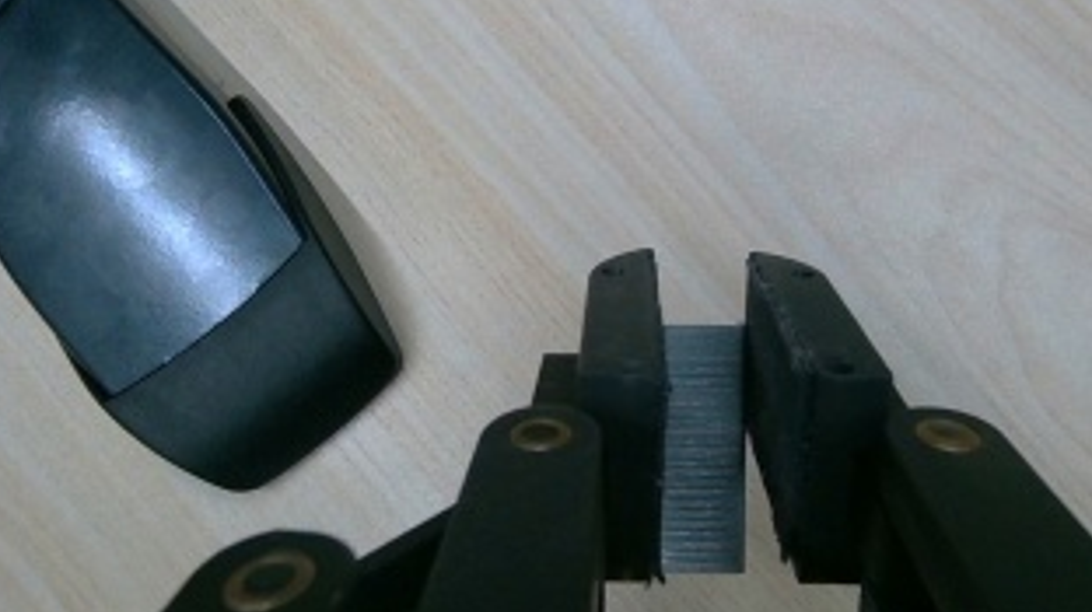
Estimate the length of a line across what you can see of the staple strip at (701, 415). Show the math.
Actual size ≈ 2.9 cm
Endpoints: (701, 326), (701, 571)
Apparent size = 571 - 326 = 245 px
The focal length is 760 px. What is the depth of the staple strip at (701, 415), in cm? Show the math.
Depth = focal length · actual size / apparent size = 760 · 2.9 / 245 = 9.0 cm
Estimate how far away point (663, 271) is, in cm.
14.6
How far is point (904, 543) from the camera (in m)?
0.064
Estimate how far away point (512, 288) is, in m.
0.146
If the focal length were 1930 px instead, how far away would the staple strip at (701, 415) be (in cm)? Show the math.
Depth = focal length · actual size / apparent size = 1930 · 2.9 / 245 = 22.8 cm
